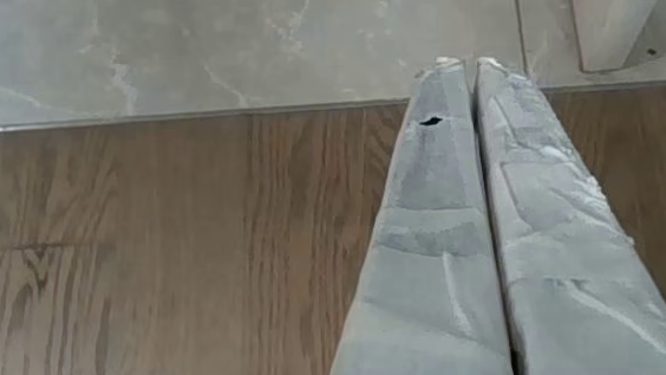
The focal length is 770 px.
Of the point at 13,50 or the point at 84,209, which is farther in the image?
the point at 13,50

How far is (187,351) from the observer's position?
735mm

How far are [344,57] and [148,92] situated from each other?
210 mm

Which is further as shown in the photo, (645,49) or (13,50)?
(13,50)

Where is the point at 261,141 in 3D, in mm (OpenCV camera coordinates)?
(-72, -48, 795)

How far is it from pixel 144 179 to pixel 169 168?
1.04 inches

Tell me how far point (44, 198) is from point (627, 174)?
22.97 inches

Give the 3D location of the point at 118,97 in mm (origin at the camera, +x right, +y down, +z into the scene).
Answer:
(-224, -95, 826)

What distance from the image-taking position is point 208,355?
0.732 meters

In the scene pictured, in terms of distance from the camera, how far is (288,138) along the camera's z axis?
31.23 inches

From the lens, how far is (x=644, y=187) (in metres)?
0.738

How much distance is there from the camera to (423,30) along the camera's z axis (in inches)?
32.18

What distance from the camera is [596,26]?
0.710 metres

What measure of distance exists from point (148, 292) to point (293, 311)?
140 mm

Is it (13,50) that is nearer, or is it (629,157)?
(629,157)

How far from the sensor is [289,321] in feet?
2.412

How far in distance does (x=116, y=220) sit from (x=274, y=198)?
6.16 inches

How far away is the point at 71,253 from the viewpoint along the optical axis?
777 mm

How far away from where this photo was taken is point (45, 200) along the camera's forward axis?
2.618 ft

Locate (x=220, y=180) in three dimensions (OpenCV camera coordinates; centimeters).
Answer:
(-11.2, -0.8, 78.6)

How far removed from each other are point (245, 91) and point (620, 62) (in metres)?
0.391
